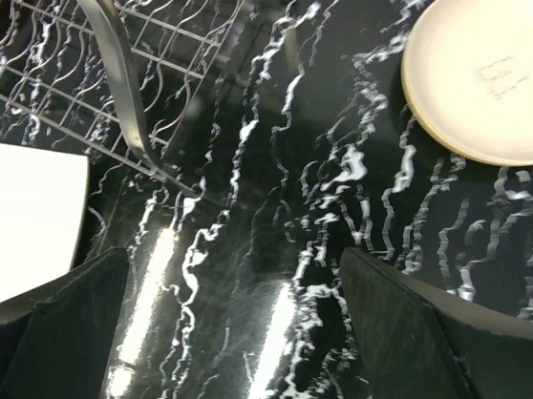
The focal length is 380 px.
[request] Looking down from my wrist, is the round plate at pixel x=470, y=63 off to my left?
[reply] no
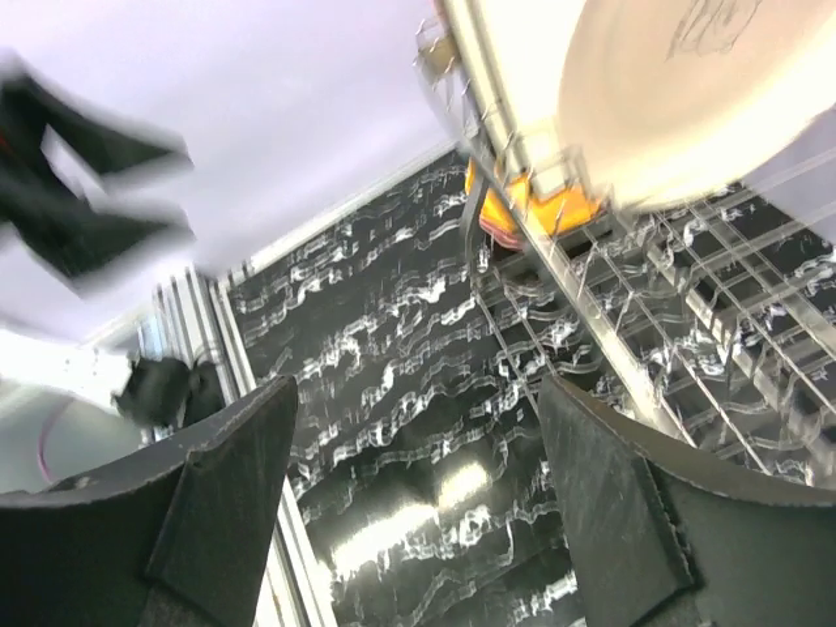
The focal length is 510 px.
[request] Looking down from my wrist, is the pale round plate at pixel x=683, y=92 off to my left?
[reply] no
